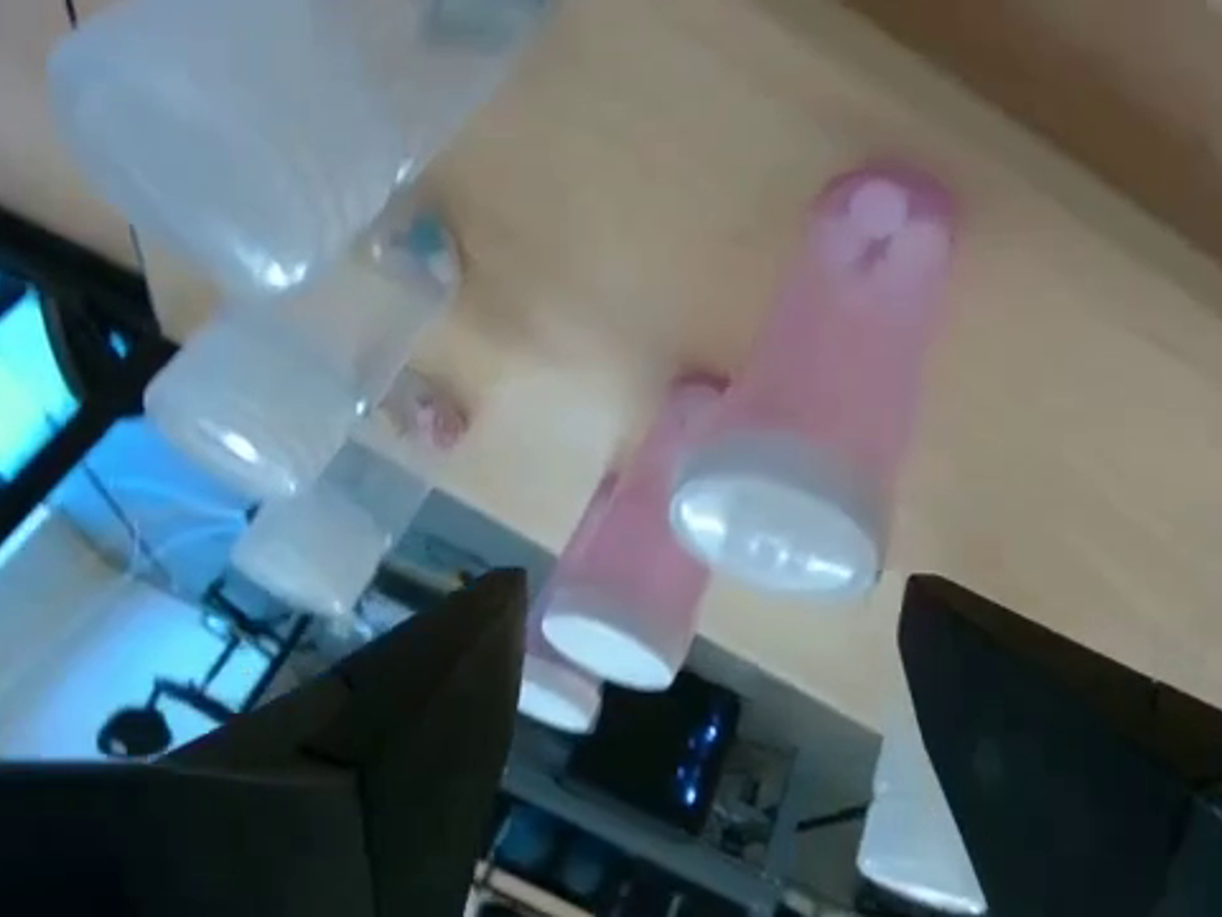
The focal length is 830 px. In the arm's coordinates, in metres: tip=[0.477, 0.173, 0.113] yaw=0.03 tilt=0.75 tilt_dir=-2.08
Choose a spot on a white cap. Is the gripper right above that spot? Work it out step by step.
White cap: pixel (775, 518)
Where the gripper would land: (731, 584)
Offset right in the image: about 0.003 m
Offset up in the image: about 0.017 m
Image right, in the arm's axes = (cos(yaw), sin(yaw)) = (cos(0.03), sin(0.03)) = (1.000, 0.030)
Image up, in the arm's axes = (-sin(yaw), cos(yaw)) = (-0.030, 1.000)
Move = offset right * image right + offset up * image up = 0.003 * (1.000, 0.030) + 0.017 * (-0.030, 1.000) = (0.002, 0.017) m
New position = tip + move = (0.477, 0.173) + (0.002, 0.017) = (0.479, 0.190) m
Distance to move = sqrt(0.002^2 + 0.017^2) = 0.017 m
Lined up (within 0.02 m)? 0.017 < 0.02, so yes
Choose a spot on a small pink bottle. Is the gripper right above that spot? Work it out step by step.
Small pink bottle: pixel (561, 699)
Where the gripper would land: (731, 584)
Offset right in the image: about -0.035 m
Offset up in the image: about -0.088 m
Image right, in the arm's axes = (cos(yaw), sin(yaw)) = (cos(0.03), sin(0.03)) = (1.000, 0.030)
Image up, in the arm's axes = (-sin(yaw), cos(yaw)) = (-0.030, 1.000)
Move = offset right * image right + offset up * image up = -0.035 * (1.000, 0.030) + (-0.088) * (-0.030, 1.000) = (-0.032, -0.089) m
New position = tip + move = (0.477, 0.173) + (-0.032, -0.089) = (0.445, 0.084) m
Distance to move = sqrt((-0.032)^2 + (-0.089)^2) = 0.095 m
Lined up (within 0.02 m)? 0.095 >= 0.02, so no
